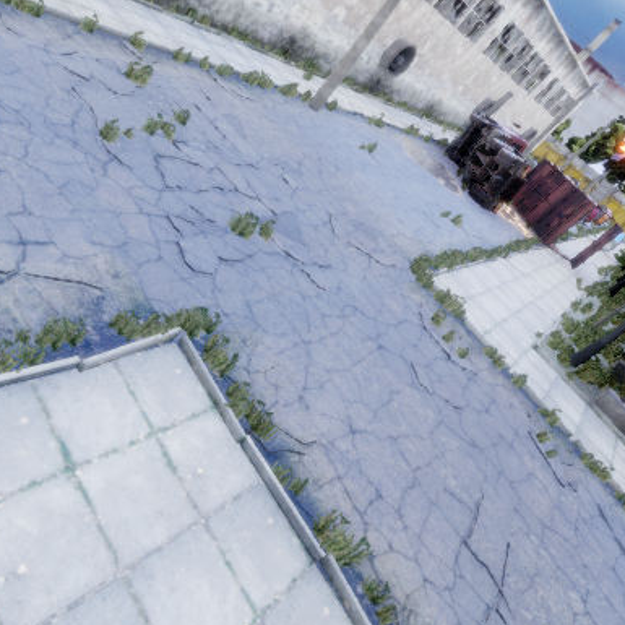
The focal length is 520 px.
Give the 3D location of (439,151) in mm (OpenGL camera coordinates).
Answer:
(7269, 9536, -30603)

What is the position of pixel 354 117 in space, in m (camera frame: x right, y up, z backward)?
(1.84, 8.85, -22.95)

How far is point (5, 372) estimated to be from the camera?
4.85 m

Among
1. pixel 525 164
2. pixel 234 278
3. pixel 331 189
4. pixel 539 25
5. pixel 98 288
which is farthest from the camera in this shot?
pixel 539 25

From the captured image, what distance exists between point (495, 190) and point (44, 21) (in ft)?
71.6

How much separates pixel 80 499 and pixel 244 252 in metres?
5.34

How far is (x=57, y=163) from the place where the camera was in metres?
7.45

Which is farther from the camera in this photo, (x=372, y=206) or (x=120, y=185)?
(x=372, y=206)

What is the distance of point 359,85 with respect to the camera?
94.2ft

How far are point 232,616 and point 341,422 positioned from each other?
3338 millimetres

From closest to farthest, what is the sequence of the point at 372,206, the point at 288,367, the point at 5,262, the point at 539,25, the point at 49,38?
the point at 5,262, the point at 288,367, the point at 49,38, the point at 372,206, the point at 539,25

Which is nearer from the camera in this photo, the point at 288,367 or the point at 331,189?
the point at 288,367

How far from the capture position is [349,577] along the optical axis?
624 centimetres

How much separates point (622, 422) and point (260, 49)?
17.9 meters

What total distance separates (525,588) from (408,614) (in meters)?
2.64

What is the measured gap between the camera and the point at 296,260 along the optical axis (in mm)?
10234

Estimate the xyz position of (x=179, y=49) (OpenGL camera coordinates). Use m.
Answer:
(-3.70, 7.32, -13.39)

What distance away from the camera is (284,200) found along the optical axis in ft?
39.3

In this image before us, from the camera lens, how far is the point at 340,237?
41.2 ft

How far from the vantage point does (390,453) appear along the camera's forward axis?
8.23m

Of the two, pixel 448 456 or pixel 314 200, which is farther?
pixel 314 200

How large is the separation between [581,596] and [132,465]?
24.8 feet

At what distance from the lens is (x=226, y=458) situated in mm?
6100
